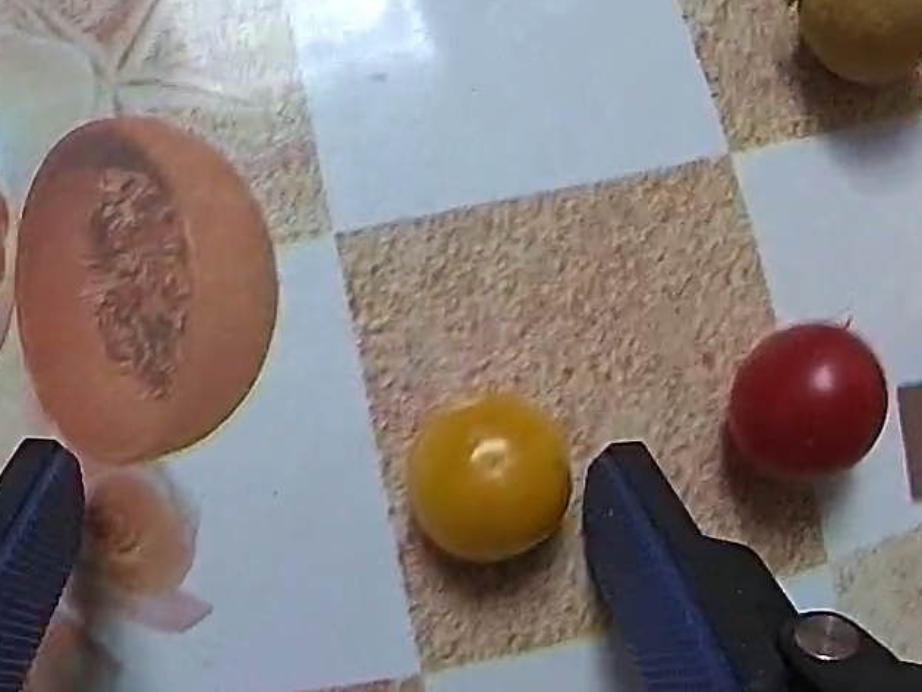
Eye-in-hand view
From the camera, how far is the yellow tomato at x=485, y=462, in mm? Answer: 107 mm
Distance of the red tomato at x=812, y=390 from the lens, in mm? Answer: 104 mm
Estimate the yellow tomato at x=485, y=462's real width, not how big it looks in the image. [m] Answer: 0.021 m
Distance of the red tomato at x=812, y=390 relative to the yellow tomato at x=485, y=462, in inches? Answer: 1.7 in
